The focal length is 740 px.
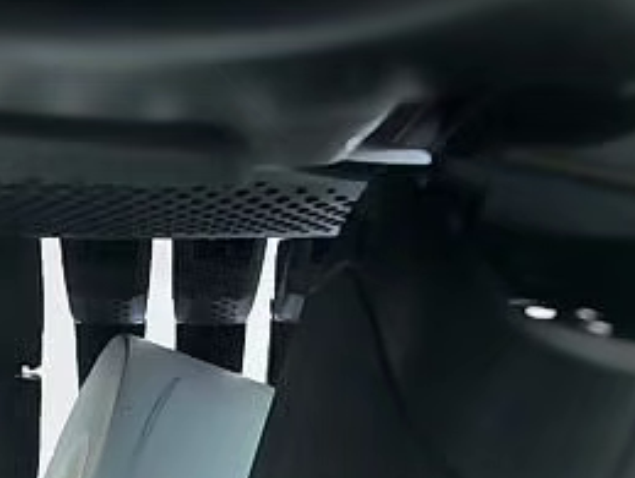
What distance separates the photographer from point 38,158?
0.217 feet

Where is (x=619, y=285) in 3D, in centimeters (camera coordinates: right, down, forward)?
(2.2, 0.4, 6.2)

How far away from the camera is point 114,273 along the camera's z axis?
0.134 metres

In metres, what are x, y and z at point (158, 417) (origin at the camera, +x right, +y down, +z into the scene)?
(-0.024, 0.027, 0.109)

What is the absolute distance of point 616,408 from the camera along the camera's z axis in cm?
5.8

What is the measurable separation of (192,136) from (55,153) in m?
0.013

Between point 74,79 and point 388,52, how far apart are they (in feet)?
0.075

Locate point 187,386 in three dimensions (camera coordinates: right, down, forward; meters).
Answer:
(-0.020, 0.023, 0.113)

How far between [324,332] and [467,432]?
0.016 metres

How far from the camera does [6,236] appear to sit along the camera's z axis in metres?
0.115

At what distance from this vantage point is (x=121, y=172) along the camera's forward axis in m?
0.070

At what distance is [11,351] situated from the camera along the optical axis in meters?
0.130

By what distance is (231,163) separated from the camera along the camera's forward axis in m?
0.066

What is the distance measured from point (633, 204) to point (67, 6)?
4.4cm

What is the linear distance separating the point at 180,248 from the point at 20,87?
7.7 cm

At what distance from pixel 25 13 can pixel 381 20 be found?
0.081ft

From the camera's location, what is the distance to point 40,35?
5.4 cm

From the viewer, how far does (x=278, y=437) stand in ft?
0.231
